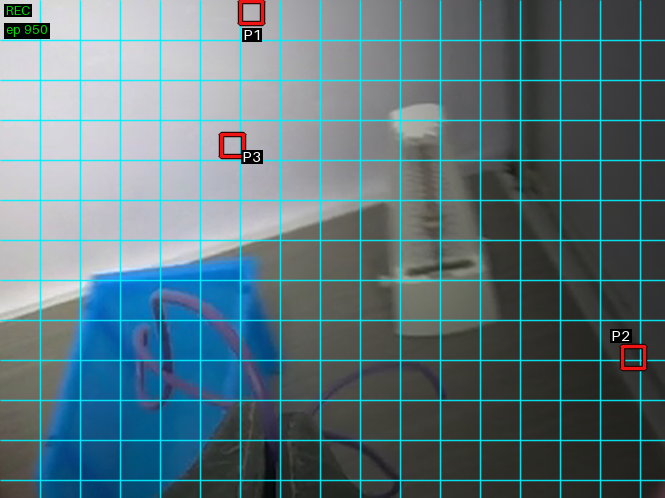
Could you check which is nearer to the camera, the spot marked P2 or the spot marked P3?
the spot marked P2

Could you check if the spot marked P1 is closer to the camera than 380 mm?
no

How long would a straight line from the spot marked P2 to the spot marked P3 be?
420 mm

